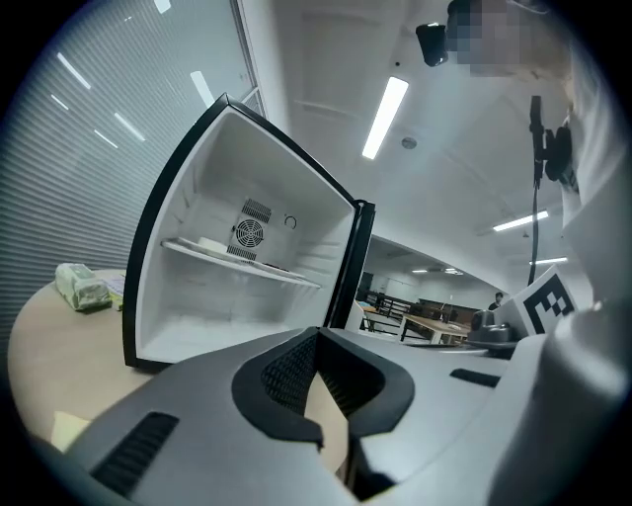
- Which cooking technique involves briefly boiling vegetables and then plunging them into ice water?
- Blanching
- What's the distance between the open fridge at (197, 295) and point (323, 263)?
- ~0.362 meters.
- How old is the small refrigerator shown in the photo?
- The age of the refrigerator cannot be determined from the photo.
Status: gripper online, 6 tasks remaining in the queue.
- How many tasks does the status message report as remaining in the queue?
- The status message reports that 6 tasks remain in the queue.
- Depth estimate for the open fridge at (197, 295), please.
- ~0.331 meters.
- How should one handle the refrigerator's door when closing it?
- One should push the door gently until it seals, making sure that nothing obstructs it.
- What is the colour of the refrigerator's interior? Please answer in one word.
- White
